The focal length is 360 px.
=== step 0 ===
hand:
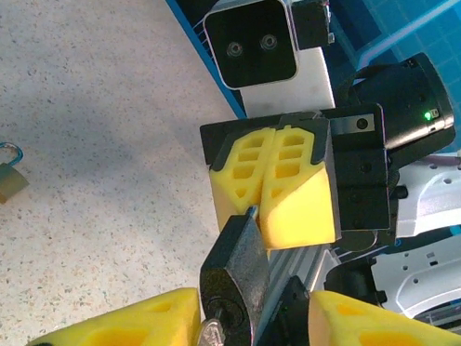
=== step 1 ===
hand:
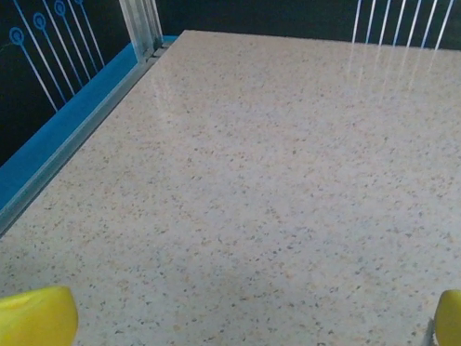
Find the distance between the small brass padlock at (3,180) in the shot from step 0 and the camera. The camera is 276 mm from the small brass padlock at (3,180) in the shot from step 0.
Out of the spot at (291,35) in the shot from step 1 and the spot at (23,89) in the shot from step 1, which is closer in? The nearer one is the spot at (23,89) in the shot from step 1.
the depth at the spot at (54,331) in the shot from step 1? Approximately 88 mm.
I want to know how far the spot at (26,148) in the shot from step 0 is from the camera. Roughly 317 mm.
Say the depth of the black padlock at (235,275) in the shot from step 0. Looks like 95 mm.
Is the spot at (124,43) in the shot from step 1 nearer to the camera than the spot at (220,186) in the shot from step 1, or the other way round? The spot at (220,186) in the shot from step 1 is closest.
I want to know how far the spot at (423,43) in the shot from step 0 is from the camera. Close to 607 mm.
